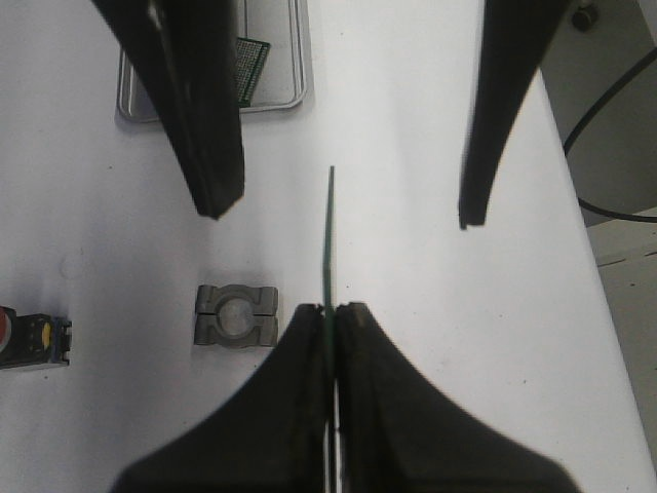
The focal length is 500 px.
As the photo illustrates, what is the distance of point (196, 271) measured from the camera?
35.7 cm

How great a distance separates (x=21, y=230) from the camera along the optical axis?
14.70 inches

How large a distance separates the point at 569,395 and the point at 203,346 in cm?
23.5

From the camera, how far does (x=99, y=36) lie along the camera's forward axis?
1.420 ft

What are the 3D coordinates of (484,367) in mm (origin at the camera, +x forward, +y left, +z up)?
(325, -99, -90)

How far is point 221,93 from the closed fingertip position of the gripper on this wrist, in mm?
83

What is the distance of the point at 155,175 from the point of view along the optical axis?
385 mm

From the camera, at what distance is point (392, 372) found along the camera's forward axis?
8.2 cm

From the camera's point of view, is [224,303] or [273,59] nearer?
[224,303]

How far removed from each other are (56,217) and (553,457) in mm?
371

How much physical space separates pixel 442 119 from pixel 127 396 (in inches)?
11.62

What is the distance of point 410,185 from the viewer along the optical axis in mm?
371

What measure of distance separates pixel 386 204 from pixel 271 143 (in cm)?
10.1

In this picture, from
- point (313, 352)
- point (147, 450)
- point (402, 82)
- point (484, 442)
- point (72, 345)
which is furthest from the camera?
point (402, 82)

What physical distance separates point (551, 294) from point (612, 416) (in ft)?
0.261

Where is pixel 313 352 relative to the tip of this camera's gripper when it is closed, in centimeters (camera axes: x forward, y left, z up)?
(-2.7, 0.2, 1.1)

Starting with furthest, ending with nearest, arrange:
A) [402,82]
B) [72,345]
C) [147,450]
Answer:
[402,82] → [72,345] → [147,450]

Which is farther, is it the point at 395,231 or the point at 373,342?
the point at 395,231

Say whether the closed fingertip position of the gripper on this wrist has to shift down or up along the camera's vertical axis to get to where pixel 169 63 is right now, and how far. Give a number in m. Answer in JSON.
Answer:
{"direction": "up", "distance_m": 0.069}

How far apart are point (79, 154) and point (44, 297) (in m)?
0.112

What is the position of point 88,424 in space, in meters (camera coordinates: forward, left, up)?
(0.323, 0.152, -0.126)

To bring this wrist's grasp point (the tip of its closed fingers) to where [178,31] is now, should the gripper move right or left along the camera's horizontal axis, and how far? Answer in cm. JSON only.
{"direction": "left", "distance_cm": 3.2}

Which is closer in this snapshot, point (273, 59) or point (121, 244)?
point (121, 244)

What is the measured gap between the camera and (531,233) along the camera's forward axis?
353 mm

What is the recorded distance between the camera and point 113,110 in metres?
0.406

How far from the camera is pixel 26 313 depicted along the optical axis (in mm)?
350

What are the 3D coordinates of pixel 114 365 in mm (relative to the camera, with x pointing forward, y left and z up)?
(336, 141, -92)
